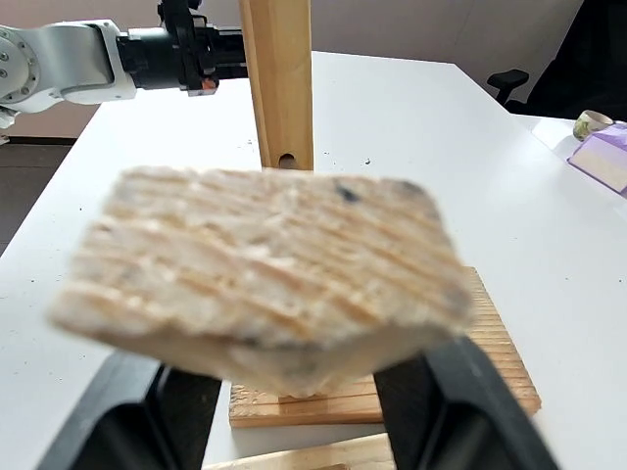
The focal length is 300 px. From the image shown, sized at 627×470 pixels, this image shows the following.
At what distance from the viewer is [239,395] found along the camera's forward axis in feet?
0.69

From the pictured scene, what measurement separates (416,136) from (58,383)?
0.57m

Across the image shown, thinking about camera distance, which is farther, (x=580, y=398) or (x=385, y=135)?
(x=385, y=135)

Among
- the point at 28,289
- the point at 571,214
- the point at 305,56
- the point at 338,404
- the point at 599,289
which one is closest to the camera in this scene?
the point at 305,56

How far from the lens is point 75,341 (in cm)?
23.9

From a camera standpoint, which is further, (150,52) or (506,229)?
(506,229)

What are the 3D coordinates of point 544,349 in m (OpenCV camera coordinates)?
(0.225, 0.091, 0.280)

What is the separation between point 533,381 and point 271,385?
295mm

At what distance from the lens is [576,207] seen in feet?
1.43

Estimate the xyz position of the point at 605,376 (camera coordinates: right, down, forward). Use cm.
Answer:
(27.6, 11.4, 26.8)

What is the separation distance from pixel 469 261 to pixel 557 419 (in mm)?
163

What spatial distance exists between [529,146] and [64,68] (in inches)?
26.63

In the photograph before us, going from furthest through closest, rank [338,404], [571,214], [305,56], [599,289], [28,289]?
[571,214] > [599,289] > [28,289] > [338,404] > [305,56]

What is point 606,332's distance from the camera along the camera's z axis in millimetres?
299

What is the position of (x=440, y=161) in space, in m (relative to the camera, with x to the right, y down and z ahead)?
(0.218, -0.147, 0.479)

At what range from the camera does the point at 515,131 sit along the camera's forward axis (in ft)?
1.88

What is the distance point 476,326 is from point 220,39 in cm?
34.7

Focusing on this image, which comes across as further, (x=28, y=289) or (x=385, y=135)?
(x=385, y=135)

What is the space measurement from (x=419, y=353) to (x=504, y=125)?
69.1 centimetres

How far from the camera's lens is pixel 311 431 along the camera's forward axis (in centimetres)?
21.7

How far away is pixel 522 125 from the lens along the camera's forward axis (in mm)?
598

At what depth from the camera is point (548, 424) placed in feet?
0.78

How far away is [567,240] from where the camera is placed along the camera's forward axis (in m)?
0.39
